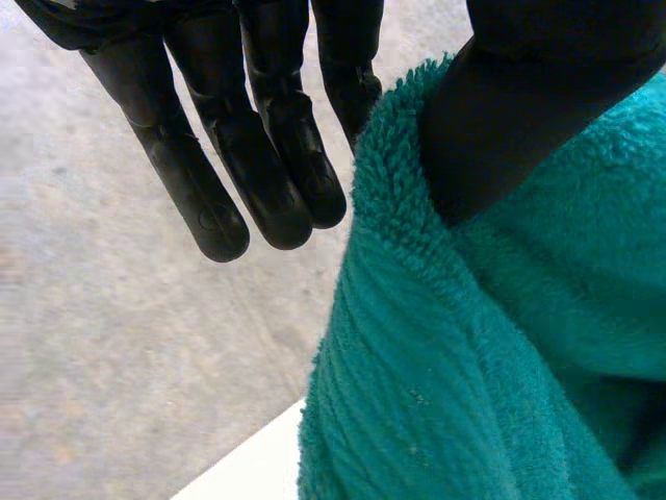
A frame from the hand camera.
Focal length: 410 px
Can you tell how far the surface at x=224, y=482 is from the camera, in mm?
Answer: about 568 millimeters
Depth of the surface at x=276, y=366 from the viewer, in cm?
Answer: about 68.1 centimeters
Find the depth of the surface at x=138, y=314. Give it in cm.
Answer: about 59.7 centimeters
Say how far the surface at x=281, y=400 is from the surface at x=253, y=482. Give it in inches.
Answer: about 6.3 inches
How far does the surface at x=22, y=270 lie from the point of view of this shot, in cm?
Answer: about 53.8 centimeters
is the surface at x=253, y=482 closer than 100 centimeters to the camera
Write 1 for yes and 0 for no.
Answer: 1
